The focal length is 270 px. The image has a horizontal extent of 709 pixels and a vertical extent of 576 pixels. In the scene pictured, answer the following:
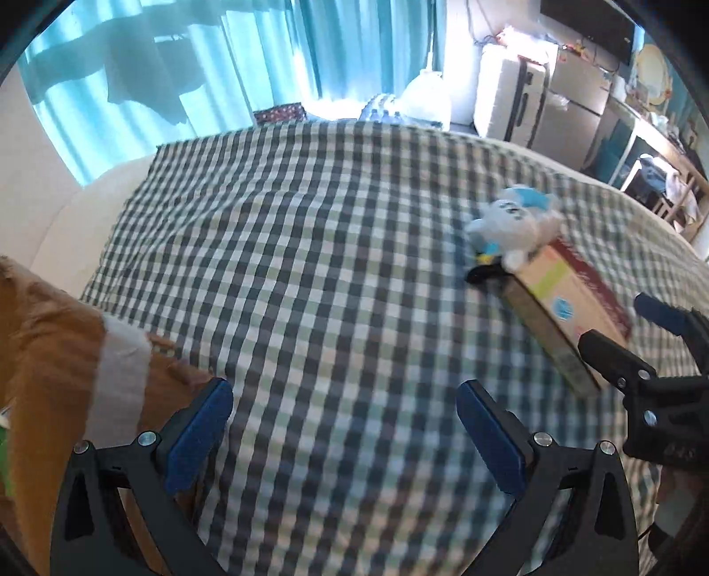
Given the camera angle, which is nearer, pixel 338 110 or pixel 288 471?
pixel 288 471

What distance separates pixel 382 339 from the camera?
17.9 centimetres

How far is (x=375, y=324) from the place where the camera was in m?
0.183

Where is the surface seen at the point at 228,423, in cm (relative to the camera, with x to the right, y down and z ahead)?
(-7.9, 8.1, 16.1)

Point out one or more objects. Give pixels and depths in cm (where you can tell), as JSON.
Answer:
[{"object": "checked cloth", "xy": [333, 221], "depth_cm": 21.7}, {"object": "brown cardboard box", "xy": [67, 354]}]

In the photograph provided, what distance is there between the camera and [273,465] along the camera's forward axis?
0.146m

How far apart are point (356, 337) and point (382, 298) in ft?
0.108

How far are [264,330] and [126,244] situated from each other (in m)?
0.230

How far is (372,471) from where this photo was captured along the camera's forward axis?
0.142 metres

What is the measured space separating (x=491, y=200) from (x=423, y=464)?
228mm

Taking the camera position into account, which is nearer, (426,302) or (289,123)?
(426,302)

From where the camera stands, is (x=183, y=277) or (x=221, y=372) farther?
(x=183, y=277)

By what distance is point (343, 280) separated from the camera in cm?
19.8

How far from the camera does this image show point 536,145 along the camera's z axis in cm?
106.5

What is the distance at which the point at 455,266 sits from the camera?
7.62 inches

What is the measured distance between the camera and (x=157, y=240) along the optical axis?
236 millimetres

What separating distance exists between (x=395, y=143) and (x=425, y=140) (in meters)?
0.031

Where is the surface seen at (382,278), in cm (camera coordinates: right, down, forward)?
(2.7, -1.8, 19.6)
